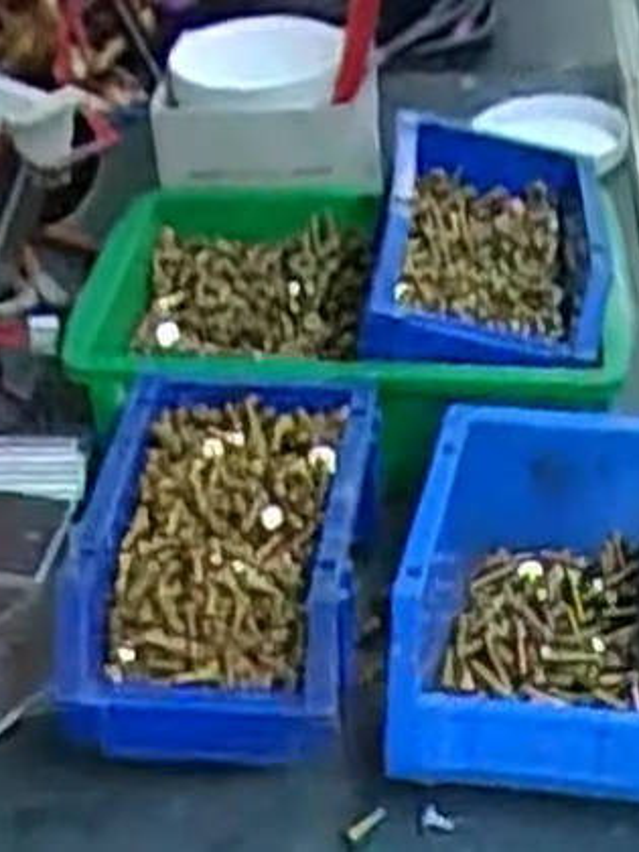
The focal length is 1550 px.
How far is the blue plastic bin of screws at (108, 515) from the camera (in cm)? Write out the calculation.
Endpoints: (223, 379), (223, 764)
True size ≈ 15.2 cm
Apparent size = 764 − 379 = 385 px
Distance from the camera = focal length × true size / apparent size = 1550 × 15.2 / 385 = 61.2 cm
